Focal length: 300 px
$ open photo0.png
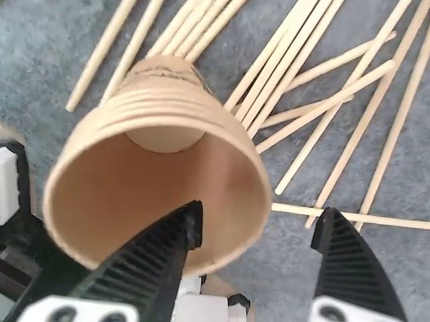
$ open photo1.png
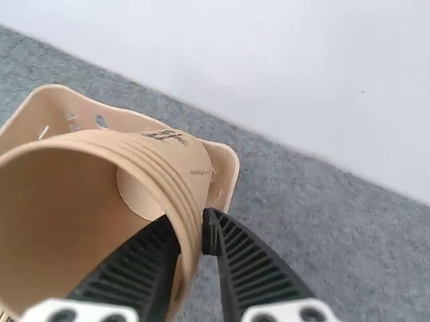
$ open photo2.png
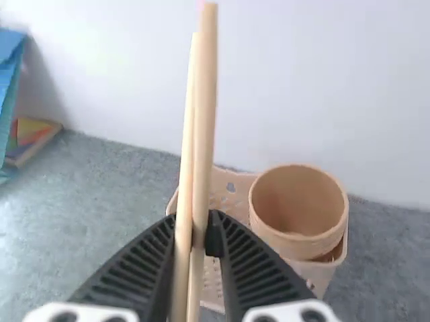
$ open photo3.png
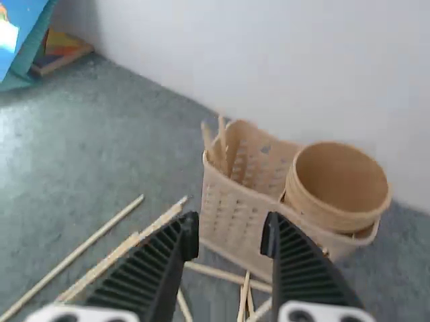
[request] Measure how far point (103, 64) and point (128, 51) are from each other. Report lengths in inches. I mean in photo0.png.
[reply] About 0.8 inches
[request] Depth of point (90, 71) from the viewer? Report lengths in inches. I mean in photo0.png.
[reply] About 7.3 inches
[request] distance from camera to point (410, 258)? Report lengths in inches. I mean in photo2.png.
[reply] About 15.1 inches
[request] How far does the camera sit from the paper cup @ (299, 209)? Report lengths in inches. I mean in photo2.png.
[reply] About 11.6 inches
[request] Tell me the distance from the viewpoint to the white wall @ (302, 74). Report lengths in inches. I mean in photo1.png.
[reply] About 13.1 inches
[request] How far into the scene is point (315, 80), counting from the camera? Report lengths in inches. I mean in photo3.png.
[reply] About 15.7 inches
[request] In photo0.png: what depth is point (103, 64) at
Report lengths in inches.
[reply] About 7.4 inches
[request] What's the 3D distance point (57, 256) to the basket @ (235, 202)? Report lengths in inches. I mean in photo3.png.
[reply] About 8.8 inches
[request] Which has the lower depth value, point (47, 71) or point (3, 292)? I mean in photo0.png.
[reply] Point (47, 71)
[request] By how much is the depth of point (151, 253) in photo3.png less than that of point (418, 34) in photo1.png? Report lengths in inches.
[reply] 6.3 inches
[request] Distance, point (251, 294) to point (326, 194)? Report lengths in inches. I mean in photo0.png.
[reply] About 4.8 inches
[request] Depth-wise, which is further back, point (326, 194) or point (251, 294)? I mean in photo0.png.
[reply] Point (251, 294)
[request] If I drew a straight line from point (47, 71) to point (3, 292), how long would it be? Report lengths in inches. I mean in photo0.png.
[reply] About 14.9 inches
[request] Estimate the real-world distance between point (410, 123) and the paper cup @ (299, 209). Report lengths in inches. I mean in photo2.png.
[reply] About 7.7 inches
